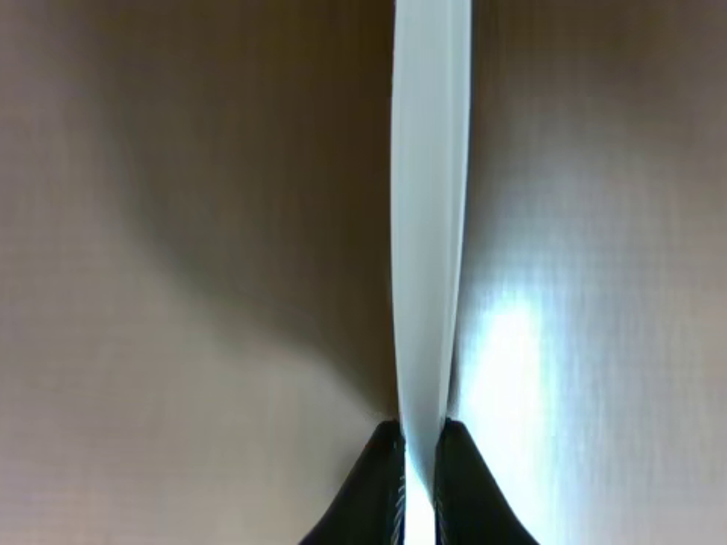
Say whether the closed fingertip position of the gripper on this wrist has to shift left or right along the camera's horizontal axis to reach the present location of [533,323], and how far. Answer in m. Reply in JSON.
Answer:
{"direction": "right", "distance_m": 0.022}

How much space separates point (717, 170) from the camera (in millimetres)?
67

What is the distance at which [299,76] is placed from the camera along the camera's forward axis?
0.219ft

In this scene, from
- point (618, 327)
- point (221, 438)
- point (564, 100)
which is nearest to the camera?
point (564, 100)

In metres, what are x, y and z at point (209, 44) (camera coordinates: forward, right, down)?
(0.066, -0.020, -0.029)

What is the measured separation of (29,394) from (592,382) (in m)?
0.12

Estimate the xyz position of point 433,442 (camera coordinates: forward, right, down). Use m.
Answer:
(0.094, 0.014, 0.033)

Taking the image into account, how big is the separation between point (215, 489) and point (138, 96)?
0.09m

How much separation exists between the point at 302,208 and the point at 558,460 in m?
0.08

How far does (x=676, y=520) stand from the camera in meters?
0.12

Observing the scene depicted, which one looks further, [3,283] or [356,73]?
[3,283]

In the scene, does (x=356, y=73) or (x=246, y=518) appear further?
(x=246, y=518)

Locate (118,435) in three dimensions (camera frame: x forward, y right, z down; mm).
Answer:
(113, -53, 36)

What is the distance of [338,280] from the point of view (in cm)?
8.5

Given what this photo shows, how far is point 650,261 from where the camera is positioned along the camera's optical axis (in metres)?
0.08

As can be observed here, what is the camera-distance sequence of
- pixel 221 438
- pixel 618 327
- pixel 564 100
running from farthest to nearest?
pixel 221 438
pixel 618 327
pixel 564 100

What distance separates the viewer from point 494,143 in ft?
0.23

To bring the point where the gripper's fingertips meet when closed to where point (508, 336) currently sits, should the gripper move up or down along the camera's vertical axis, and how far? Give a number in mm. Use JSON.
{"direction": "up", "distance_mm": 22}

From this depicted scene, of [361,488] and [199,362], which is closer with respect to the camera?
[361,488]

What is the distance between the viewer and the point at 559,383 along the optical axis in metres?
0.09

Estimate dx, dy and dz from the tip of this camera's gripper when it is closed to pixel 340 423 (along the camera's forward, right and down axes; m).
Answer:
(0.011, -0.014, -0.002)

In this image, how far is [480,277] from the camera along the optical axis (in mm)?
77

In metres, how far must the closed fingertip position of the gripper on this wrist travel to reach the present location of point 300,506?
0.05

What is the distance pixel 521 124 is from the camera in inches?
2.63

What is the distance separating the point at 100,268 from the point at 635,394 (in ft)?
0.34

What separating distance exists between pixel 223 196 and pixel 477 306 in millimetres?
44

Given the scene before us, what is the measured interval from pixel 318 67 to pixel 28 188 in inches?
1.95
